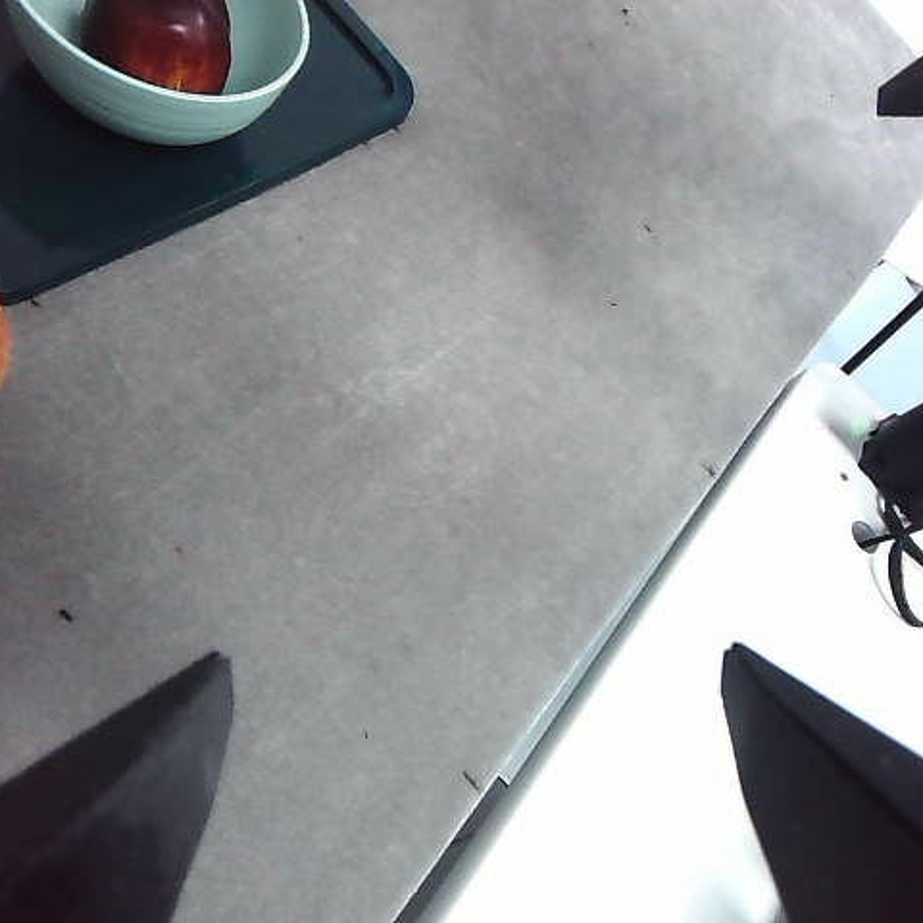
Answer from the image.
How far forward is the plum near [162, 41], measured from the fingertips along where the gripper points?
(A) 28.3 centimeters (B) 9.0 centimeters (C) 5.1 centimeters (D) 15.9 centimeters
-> A
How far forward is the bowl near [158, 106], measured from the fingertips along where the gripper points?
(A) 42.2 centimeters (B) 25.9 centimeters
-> B
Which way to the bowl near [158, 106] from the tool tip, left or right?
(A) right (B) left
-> B
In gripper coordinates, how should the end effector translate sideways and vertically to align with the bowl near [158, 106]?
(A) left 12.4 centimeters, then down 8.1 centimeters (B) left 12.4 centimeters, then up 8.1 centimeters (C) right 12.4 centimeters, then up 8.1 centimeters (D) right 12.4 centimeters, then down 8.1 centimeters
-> B
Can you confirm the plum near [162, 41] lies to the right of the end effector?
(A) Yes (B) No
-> B
